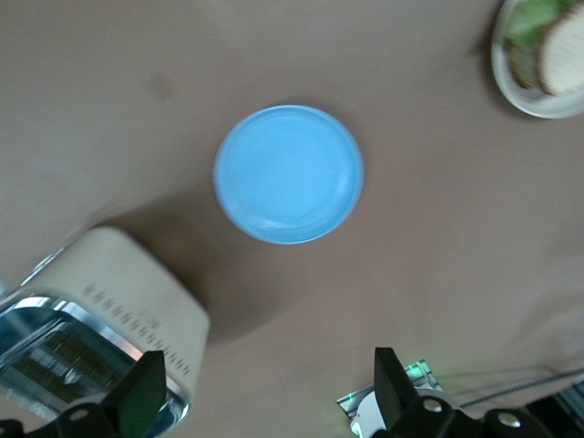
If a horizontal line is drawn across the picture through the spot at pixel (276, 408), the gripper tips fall above it.
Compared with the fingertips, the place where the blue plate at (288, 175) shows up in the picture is higher.
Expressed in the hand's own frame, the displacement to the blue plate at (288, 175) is 0.0 in to the right, 3.9 in up and 13.6 in forward.
